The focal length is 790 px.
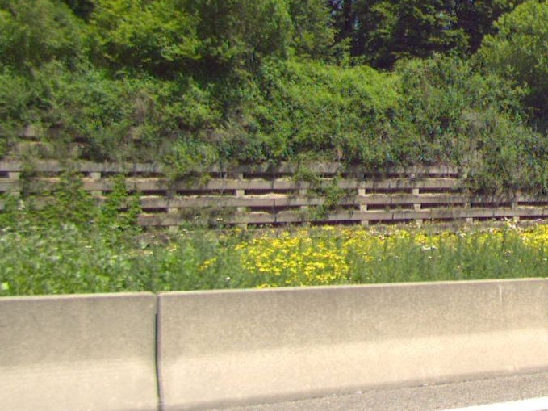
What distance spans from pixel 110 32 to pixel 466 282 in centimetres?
2434

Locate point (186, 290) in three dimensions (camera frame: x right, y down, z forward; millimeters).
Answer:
(-606, 587, 6057)

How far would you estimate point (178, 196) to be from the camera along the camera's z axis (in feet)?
96.0

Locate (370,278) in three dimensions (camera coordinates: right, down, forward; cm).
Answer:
(86, 63, 716)

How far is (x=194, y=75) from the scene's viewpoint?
99.9 ft

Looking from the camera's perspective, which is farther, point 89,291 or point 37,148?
point 37,148

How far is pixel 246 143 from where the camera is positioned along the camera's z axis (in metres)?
30.0

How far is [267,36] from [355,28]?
36977mm

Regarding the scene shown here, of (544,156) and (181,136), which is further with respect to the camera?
(544,156)

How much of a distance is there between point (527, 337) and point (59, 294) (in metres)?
3.88

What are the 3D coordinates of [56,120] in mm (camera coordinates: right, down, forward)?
(-6972, -2705, 28807)

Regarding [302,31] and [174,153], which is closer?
[174,153]

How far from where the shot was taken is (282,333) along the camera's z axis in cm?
626

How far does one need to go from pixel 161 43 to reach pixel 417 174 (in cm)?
1084

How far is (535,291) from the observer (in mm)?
7021

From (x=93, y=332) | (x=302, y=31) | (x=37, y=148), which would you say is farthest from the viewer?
(x=302, y=31)

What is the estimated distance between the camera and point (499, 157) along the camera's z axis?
33.4 metres

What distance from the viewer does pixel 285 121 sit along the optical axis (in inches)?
1213

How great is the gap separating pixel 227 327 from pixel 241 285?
32 cm

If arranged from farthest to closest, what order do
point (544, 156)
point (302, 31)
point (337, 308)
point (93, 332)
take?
point (302, 31), point (544, 156), point (337, 308), point (93, 332)

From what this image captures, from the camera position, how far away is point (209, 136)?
99.2ft

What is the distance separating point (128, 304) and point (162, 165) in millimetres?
23361

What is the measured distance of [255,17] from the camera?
1200 inches
